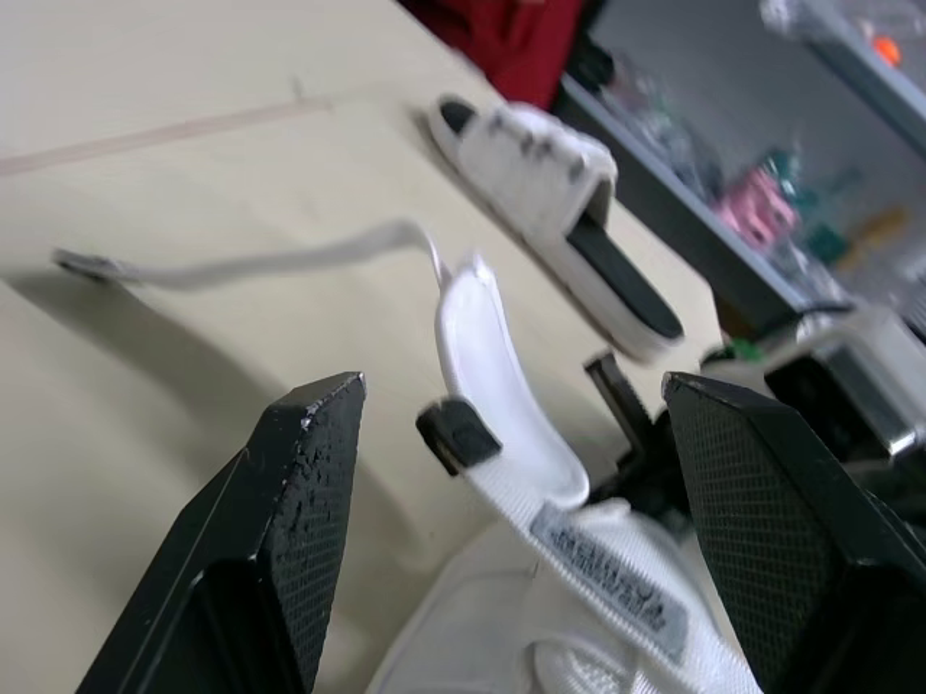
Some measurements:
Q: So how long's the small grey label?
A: About 3.5 cm.
